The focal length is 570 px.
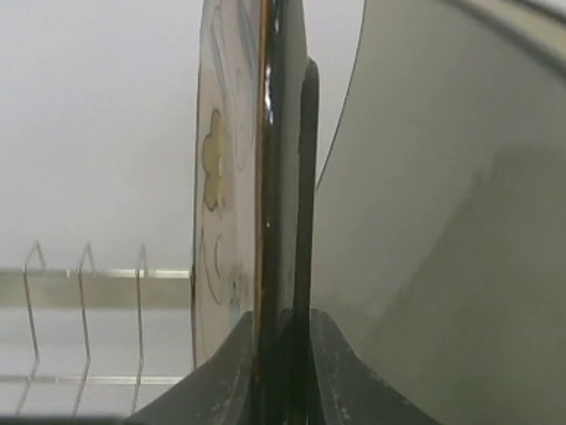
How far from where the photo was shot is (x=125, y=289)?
0.35m

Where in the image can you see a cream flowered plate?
[233, 126]

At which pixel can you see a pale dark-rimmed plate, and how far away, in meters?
(519, 200), 0.135 meters

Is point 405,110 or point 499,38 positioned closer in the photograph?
point 499,38

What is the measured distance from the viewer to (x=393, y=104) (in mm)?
225

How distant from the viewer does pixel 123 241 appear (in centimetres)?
40.8

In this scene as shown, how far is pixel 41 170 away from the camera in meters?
0.39

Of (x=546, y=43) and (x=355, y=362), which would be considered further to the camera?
(x=546, y=43)

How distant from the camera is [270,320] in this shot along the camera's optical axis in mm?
116

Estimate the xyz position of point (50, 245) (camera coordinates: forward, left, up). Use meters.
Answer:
(0.410, 0.167, -0.024)

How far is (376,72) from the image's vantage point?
0.25 m

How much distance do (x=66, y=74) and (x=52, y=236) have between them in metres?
0.12

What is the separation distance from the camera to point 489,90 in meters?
0.15

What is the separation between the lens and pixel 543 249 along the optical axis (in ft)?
0.40

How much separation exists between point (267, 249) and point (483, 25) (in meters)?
0.09

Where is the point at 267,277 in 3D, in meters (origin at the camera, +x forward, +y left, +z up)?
(0.118, 0.003, -0.014)

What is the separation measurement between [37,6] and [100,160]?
97mm

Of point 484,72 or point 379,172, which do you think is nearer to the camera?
point 484,72

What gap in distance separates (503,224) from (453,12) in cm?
7.4
